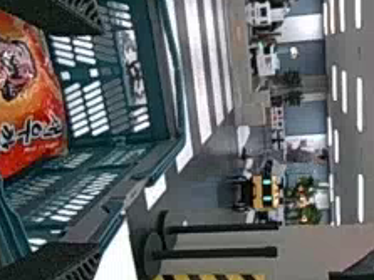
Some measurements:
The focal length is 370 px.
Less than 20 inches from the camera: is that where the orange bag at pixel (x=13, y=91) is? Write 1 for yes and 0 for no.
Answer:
1
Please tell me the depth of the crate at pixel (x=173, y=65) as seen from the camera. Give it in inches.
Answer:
16.9 inches.
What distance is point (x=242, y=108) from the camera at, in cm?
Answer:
669.6 centimeters.
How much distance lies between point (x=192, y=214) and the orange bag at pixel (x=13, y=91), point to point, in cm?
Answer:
342.4 centimeters.
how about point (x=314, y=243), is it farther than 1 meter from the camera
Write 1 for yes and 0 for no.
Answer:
1
